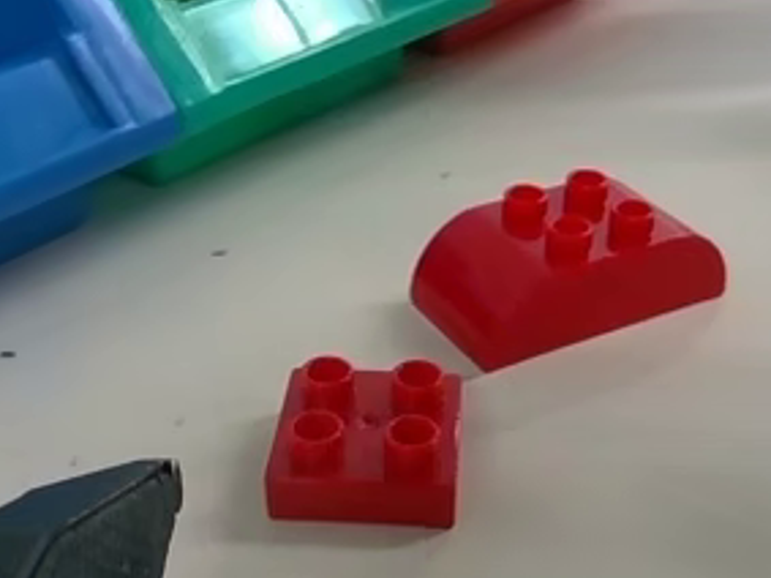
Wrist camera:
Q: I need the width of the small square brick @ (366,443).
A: 3.1 centimetres
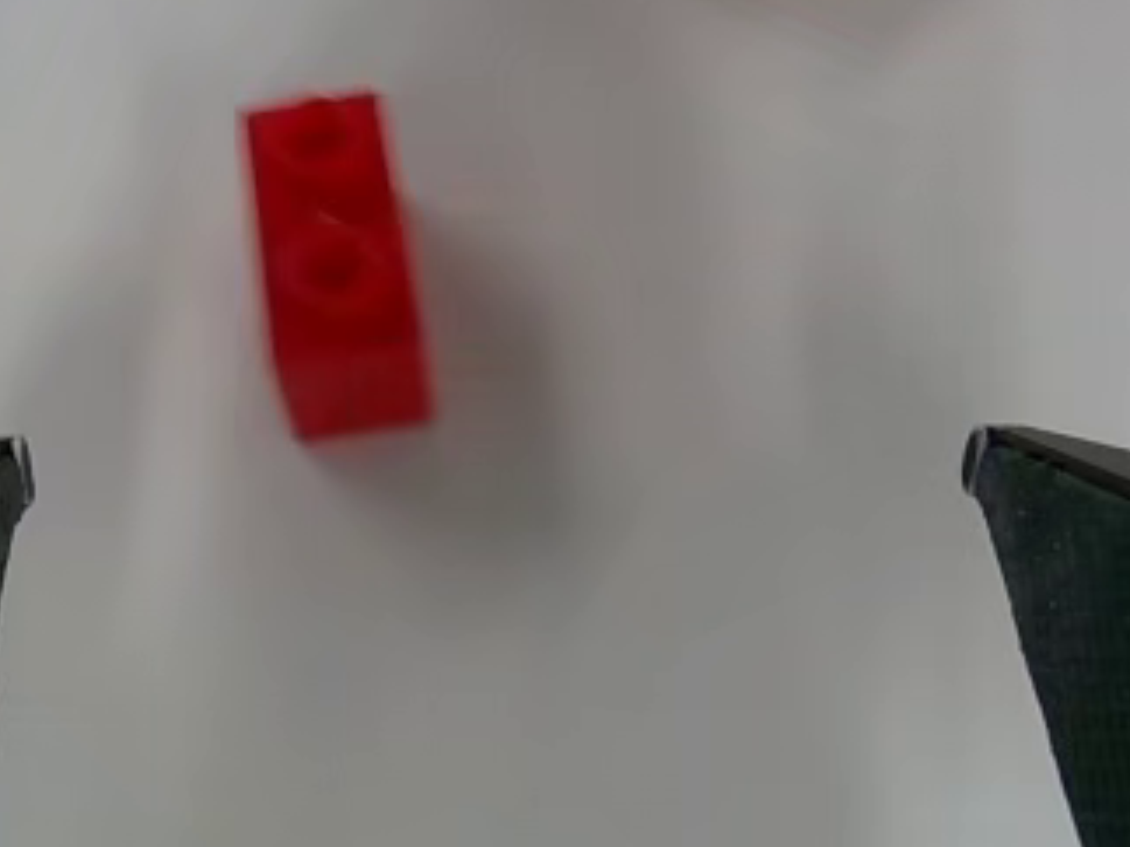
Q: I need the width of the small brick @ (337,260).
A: 1.6 centimetres
